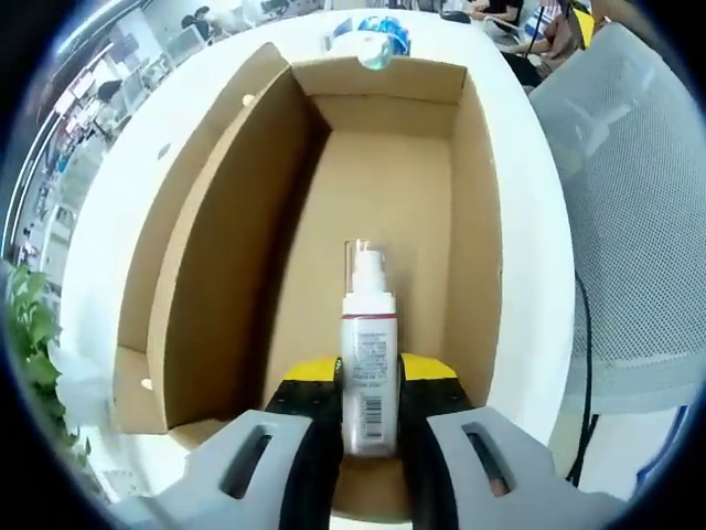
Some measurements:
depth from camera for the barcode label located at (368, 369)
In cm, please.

10.1 centimetres

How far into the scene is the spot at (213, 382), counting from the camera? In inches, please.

4.6 inches

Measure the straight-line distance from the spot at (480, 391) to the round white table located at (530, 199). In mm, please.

202 millimetres

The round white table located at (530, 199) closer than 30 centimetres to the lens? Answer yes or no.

yes

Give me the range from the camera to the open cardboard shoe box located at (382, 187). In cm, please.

20.0 centimetres

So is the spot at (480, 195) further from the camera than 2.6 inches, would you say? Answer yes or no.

yes

